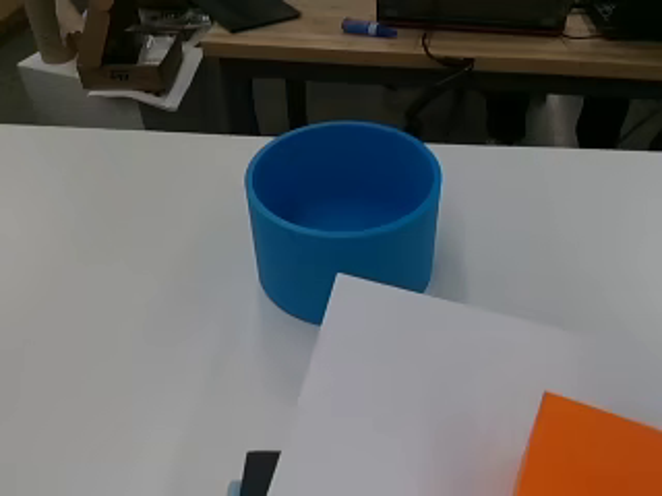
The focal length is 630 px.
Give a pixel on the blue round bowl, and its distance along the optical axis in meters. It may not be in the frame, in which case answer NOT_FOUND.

(344, 211), 0.64 meters

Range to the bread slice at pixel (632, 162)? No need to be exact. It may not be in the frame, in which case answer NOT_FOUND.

NOT_FOUND

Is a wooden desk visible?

Yes

